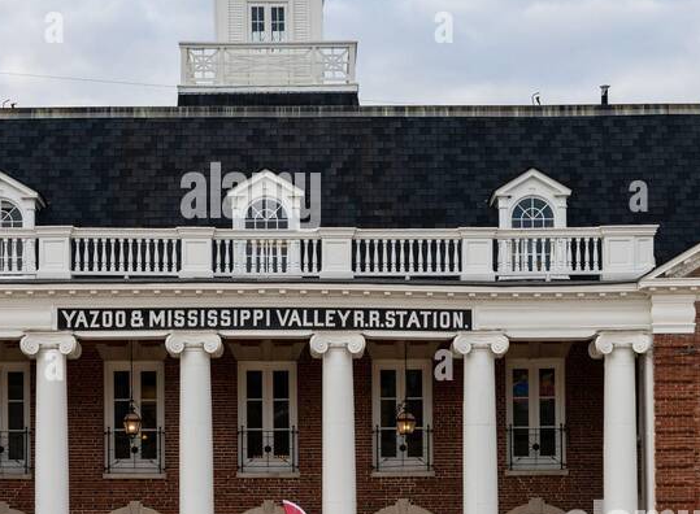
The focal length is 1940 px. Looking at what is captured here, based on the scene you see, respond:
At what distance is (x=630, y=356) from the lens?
35.3 metres

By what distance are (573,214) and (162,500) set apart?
382 inches

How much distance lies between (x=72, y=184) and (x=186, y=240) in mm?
4025

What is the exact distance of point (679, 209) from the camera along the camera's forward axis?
3807cm

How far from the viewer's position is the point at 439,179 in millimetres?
38580

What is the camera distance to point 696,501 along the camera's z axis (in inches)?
1372

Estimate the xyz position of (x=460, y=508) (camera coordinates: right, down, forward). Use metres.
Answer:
(2.12, 4.83, 37.47)

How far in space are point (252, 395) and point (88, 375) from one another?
3.21 metres

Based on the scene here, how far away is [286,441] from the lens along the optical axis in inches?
1487

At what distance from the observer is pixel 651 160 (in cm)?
3873

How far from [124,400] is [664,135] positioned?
1197 cm

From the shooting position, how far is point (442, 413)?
37.9 m

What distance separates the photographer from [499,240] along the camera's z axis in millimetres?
36032

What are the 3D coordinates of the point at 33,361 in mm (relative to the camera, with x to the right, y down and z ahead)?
(-6122, 2021, 37234)

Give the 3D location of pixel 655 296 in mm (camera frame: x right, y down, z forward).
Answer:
(5453, 709, 35044)

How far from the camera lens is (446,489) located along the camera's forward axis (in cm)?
3755

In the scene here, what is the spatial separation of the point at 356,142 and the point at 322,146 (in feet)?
2.25

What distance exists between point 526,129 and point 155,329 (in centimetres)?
923
